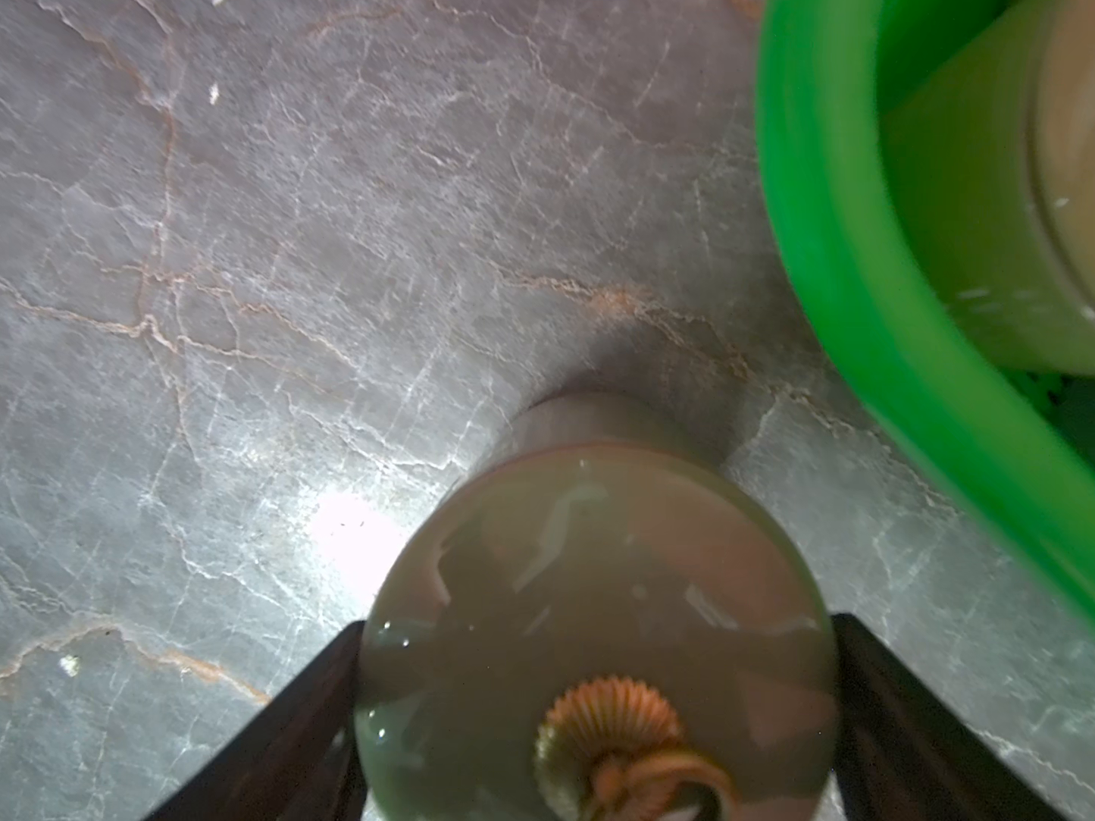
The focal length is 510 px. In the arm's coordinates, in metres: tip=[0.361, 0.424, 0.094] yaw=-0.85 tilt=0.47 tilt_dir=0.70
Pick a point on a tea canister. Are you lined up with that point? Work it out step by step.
Tea canister: pixel (596, 606)
Where the gripper would land: (596, 651)
Error right in the picture ≈ 0.000 m
Error up in the picture ≈ 0.016 m
Picture right, in the arm's axes = (cos(yaw), sin(yaw)) = (cos(-0.85), sin(-0.85)) = (0.660, -0.751)
Picture up, in the arm's axes = (-sin(yaw), cos(yaw)) = (0.751, 0.660)
Move = error right × picture right + error up × picture up = 0.000 × (0.660, -0.751) + 0.016 × (0.751, 0.660) = (0.012, 0.011) m
Goal = tip + move = (0.361, 0.424) + (0.012, 0.011) = (0.373, 0.435) m
Distance to move = √(0.012² + 0.011²) = 0.016 m
Lined up (within 0.02 m)? 0.016 < 0.02, so yes
